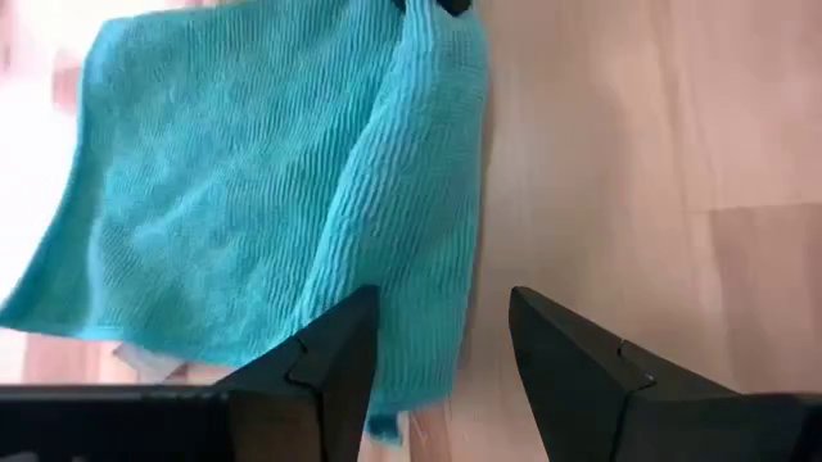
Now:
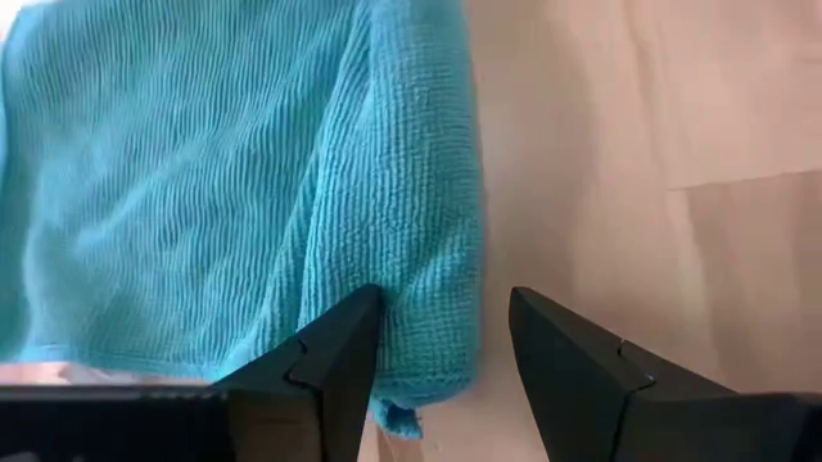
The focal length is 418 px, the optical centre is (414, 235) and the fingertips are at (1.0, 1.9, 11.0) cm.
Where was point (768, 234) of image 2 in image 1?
[788, 258]
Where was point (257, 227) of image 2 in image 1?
[299, 235]
